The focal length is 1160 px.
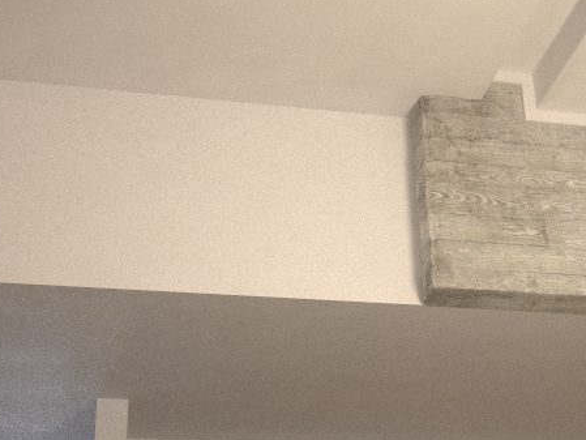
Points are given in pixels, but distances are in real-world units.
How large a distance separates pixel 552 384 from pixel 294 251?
1593 millimetres

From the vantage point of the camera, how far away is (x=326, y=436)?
5867 mm

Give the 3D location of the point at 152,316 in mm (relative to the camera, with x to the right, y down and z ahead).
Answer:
(-525, 365, 4388)

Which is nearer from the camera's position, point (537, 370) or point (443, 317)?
point (443, 317)

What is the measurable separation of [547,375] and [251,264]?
1.60 m

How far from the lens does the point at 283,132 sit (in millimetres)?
4557

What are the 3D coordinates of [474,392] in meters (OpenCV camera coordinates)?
(0.84, 0.80, 5.27)

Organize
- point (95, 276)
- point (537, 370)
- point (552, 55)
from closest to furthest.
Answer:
point (95, 276)
point (552, 55)
point (537, 370)

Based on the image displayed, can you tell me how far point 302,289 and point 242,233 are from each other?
309 millimetres

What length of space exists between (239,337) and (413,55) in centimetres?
129

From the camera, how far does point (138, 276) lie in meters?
4.19

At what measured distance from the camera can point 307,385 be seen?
5.14 metres

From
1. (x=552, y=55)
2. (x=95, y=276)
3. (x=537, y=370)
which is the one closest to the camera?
(x=95, y=276)

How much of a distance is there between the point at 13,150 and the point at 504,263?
1.84 m

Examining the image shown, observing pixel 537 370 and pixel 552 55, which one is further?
pixel 537 370

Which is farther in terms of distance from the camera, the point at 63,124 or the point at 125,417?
the point at 125,417

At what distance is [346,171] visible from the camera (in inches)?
178

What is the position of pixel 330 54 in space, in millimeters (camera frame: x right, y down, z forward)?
(142, -608, 4299)

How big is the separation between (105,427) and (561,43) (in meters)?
2.58

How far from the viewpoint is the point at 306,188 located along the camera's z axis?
446 centimetres

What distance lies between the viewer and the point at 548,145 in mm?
4527

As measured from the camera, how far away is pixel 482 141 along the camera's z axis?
4.48 metres

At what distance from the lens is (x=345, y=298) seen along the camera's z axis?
4.28 m
